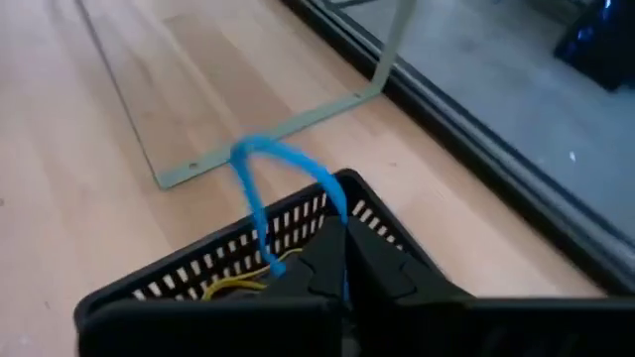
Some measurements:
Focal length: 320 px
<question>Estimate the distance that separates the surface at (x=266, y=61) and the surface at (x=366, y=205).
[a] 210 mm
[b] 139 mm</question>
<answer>a</answer>
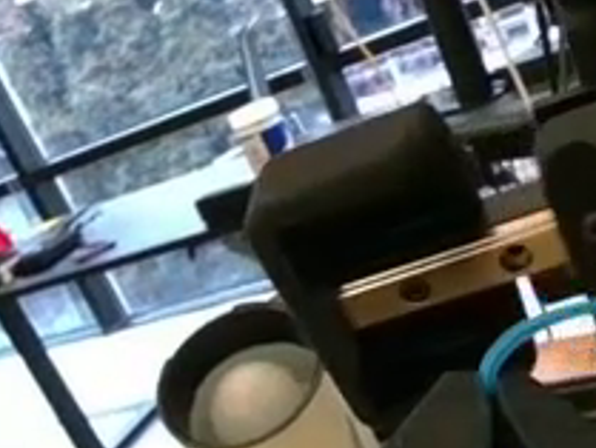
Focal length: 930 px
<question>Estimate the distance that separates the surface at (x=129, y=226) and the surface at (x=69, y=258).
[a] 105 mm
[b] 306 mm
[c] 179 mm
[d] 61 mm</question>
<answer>c</answer>
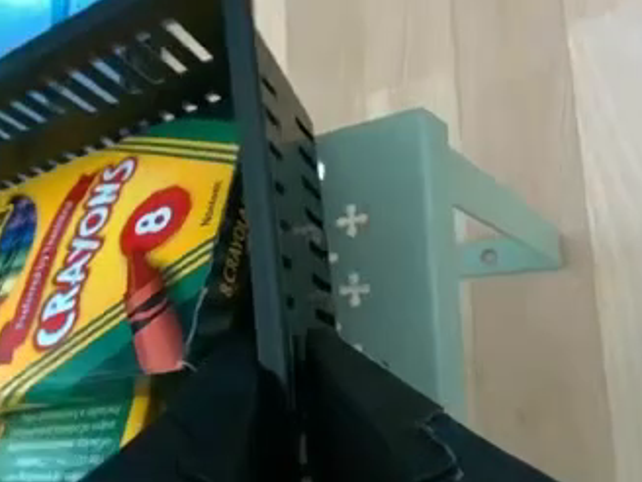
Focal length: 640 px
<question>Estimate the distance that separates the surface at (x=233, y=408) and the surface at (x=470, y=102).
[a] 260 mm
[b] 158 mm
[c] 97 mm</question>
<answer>a</answer>
